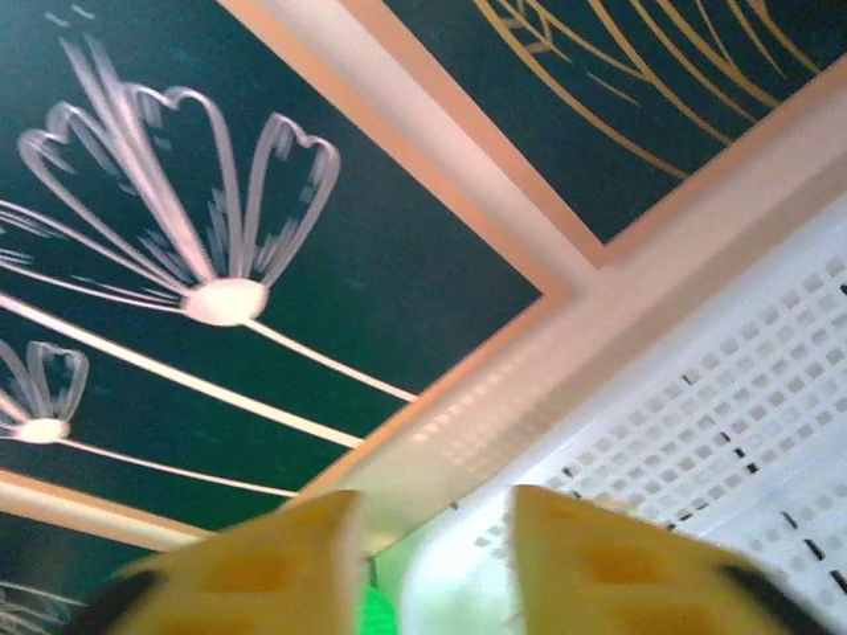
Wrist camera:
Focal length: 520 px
Q: Distance from the jaw tips to the white basket at pixel (716, 437) along the approach axis (centimetres)?
A: 14.0 centimetres
Q: Should you shift left or right to be lined up with the white basket at pixel (716, 437)?
A: right
